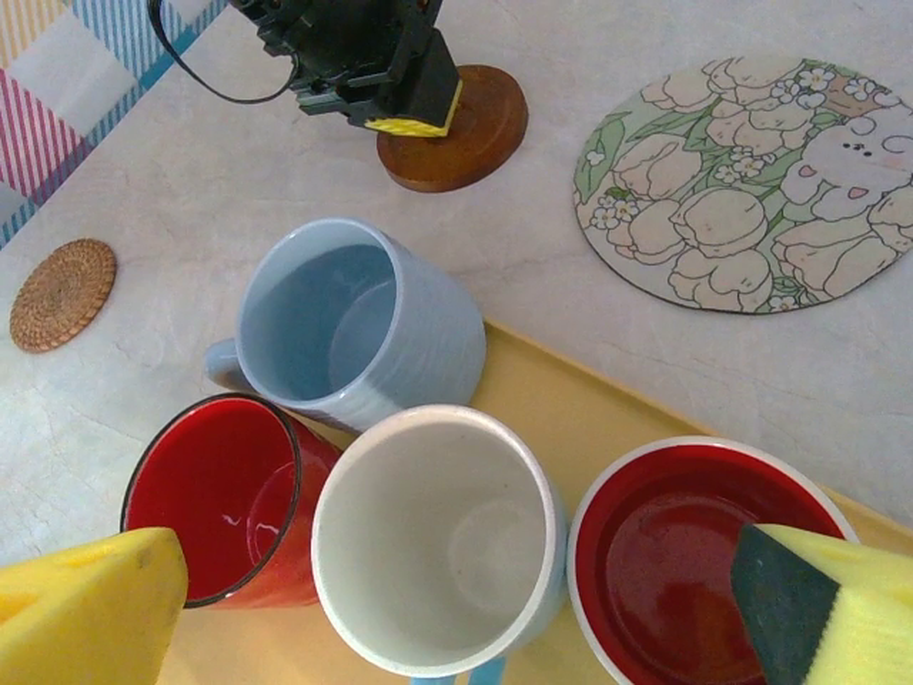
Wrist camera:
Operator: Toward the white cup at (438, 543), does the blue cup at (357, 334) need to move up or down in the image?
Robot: down
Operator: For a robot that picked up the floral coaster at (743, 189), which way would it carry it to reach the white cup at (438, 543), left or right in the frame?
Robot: left
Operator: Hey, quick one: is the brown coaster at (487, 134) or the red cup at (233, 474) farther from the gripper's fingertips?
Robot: the brown coaster
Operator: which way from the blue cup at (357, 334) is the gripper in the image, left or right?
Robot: right
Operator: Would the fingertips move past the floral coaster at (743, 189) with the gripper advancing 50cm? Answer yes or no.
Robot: yes
